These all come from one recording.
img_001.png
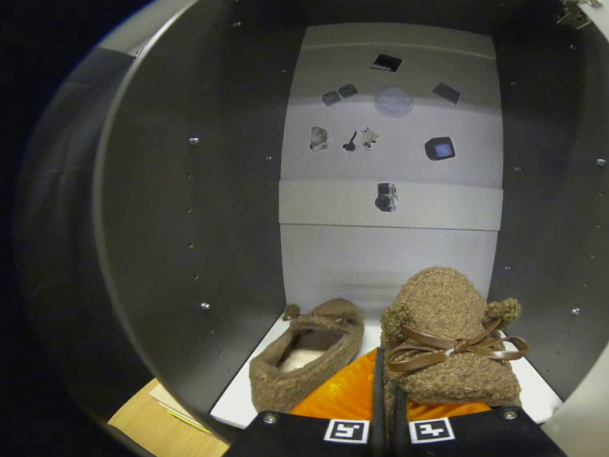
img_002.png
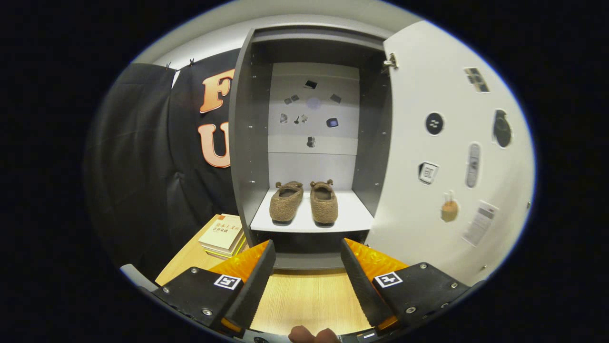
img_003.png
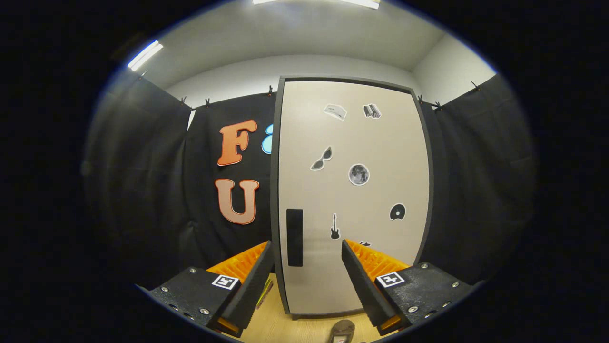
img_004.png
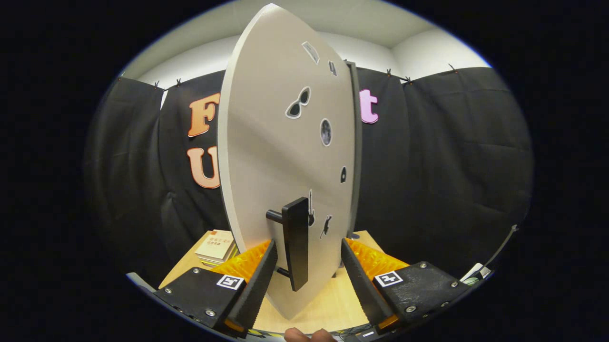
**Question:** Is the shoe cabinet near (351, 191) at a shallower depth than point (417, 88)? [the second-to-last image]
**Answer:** yes

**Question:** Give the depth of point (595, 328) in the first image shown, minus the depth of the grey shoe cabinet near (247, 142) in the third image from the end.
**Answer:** -26.2 cm

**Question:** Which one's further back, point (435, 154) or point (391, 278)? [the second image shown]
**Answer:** point (435, 154)

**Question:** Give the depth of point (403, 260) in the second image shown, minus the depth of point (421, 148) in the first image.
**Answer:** -11.9 cm

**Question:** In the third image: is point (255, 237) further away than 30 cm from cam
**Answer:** yes

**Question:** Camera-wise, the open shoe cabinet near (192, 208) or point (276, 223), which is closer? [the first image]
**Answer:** the open shoe cabinet near (192, 208)

